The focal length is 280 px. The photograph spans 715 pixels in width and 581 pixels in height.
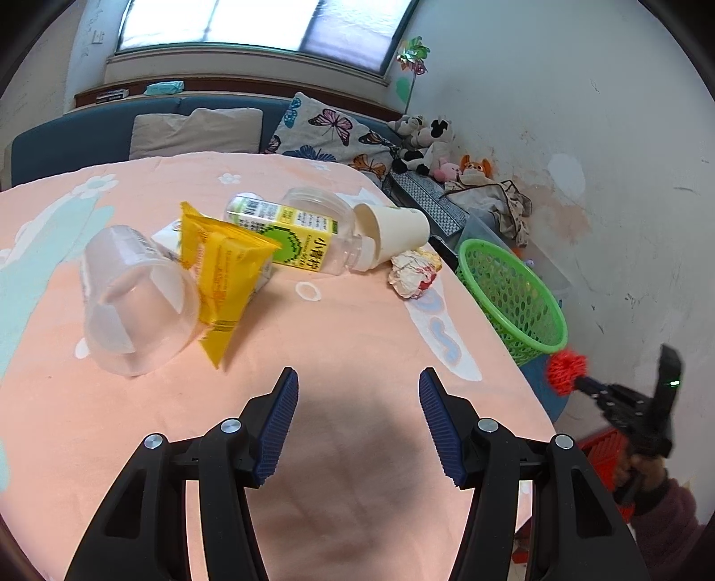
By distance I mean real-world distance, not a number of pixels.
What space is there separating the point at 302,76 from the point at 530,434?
210.1 centimetres

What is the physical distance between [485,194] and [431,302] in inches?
37.31

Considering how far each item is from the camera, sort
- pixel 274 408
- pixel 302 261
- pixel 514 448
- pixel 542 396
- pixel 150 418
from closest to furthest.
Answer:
pixel 514 448
pixel 274 408
pixel 150 418
pixel 302 261
pixel 542 396

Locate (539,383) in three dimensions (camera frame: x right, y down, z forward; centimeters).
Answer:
(61.9, 26.9, 75.9)

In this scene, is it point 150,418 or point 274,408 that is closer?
point 274,408

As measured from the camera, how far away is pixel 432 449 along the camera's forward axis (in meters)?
0.20

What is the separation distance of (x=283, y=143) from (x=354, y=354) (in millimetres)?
1087

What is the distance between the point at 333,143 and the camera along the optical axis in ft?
3.48

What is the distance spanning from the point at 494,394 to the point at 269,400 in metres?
0.26

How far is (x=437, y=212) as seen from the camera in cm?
110.9

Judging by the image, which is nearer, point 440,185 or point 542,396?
point 542,396

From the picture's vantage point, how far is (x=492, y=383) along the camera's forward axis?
0.893 ft

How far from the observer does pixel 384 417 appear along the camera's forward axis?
20.6 centimetres

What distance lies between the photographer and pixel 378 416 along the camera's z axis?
0.671 feet

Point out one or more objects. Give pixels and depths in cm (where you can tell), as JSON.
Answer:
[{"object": "peach tablecloth", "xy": [349, 340], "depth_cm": 25.0}, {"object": "yellow wrapper", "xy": [224, 282], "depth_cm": 16.0}, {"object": "yellow-green label", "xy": [291, 237], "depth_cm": 26.1}, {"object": "clear plastic cup", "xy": [134, 304]}, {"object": "red crate", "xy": [603, 452]}, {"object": "basket", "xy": [514, 291], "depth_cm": 54.6}]

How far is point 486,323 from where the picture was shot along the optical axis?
34.6 centimetres

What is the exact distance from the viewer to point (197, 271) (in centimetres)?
16.5

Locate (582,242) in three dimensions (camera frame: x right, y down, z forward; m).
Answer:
(0.848, -0.232, 0.755)
